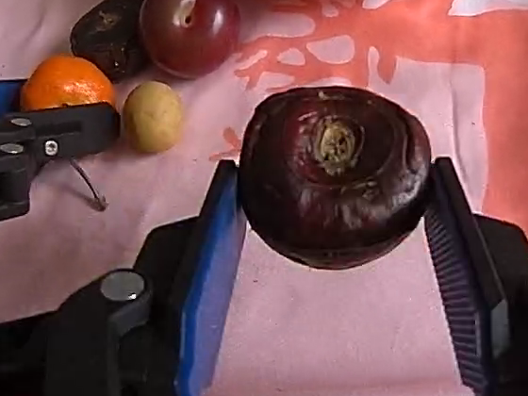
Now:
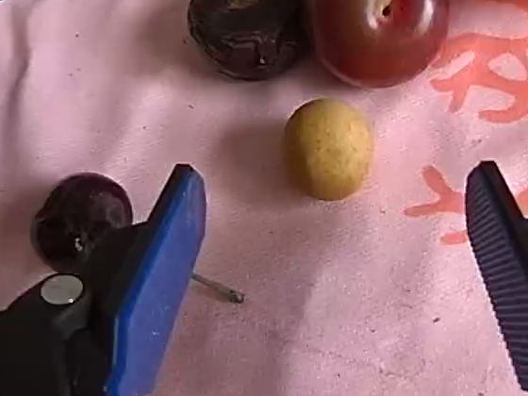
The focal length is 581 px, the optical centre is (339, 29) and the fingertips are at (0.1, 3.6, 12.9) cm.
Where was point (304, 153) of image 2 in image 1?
[131, 119]
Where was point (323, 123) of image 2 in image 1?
[144, 97]
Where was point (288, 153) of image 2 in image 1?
[125, 123]
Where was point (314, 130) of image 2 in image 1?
[138, 102]
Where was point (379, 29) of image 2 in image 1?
[182, 33]
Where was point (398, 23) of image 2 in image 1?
[195, 28]
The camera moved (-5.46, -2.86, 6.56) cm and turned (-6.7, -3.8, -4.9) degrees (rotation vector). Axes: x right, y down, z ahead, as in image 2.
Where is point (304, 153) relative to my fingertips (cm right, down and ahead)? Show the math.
Match in image 1: (131, 119)
Lens distortion: too large to triangulate
Estimated depth ≈ 14.1 cm
Right of the camera = (x - centre x) · depth / focal length = (304 - 339) · 14.1 / 581 = -0.8 cm
Down from the camera = (y - centre y) · depth / focal length = (153 - 29) · 14.1 / 581 = 3.0 cm
Offset = (right, down, depth) - fingertips = (-0.8, 3.0, 14.1) - (0.1, 3.6, 12.9) = (-0.9, -0.6, 1.2) cm
Between the fingers? maybe
